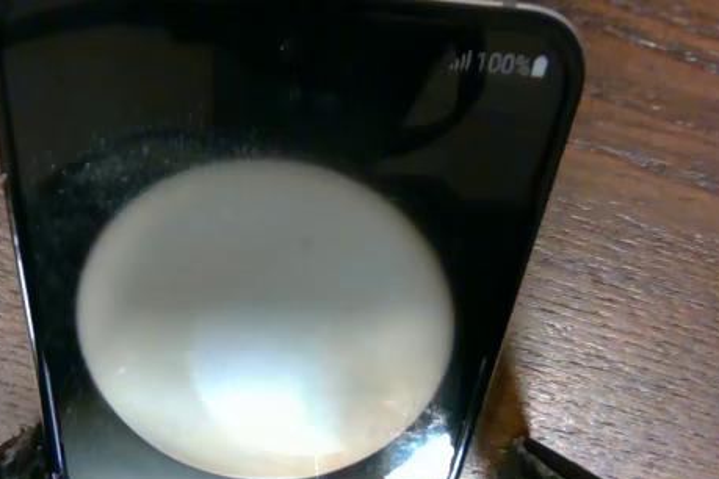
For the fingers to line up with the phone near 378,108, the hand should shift 0.012 meters to the right.
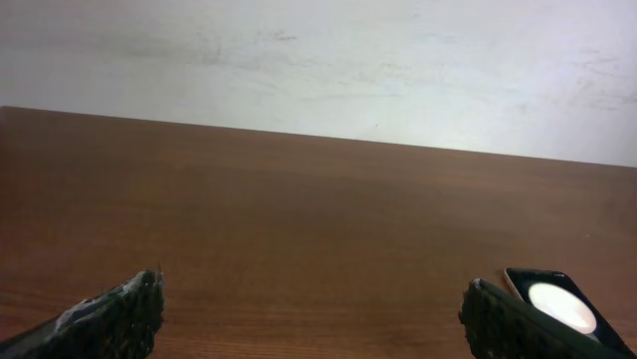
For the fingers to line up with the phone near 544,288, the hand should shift 0.238 meters to the right.
